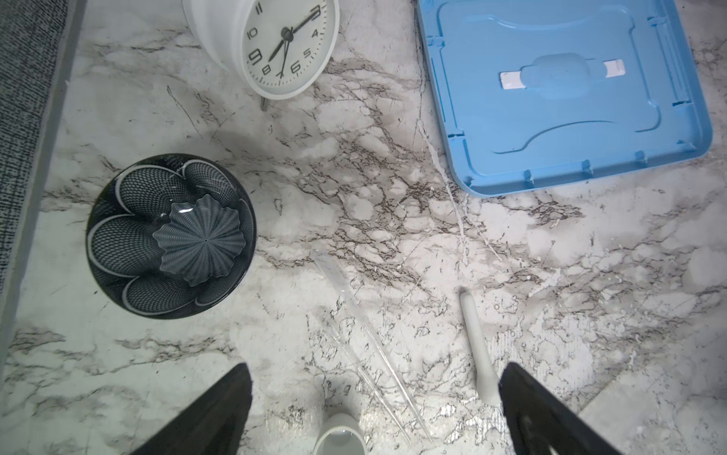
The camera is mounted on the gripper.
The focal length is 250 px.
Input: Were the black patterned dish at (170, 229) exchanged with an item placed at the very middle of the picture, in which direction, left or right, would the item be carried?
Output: left
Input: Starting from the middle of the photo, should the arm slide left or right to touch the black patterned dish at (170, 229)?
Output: left
